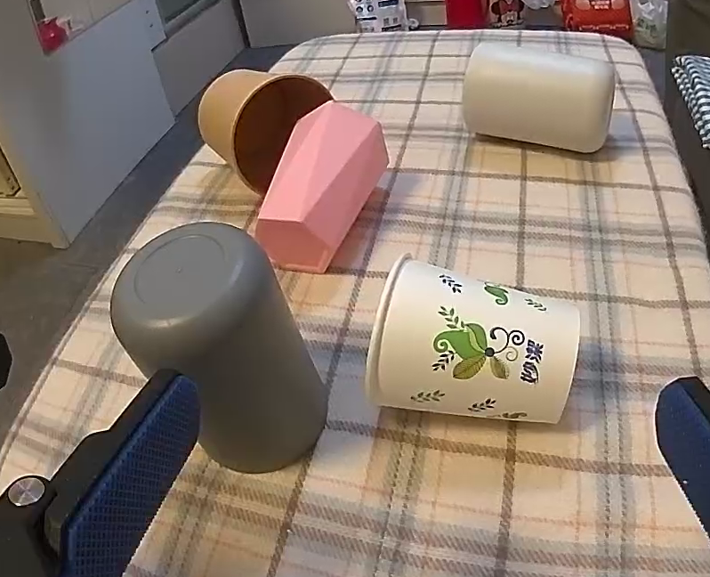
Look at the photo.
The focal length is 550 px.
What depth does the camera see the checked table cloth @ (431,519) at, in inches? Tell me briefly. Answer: Measured from the camera, the checked table cloth @ (431,519) is 8.6 in away.
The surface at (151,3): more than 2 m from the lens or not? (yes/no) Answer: No.
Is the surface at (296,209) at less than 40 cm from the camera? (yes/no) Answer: Yes.
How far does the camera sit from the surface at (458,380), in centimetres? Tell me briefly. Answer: Relative to the camera, the surface at (458,380) sits at a depth of 21.2 cm.
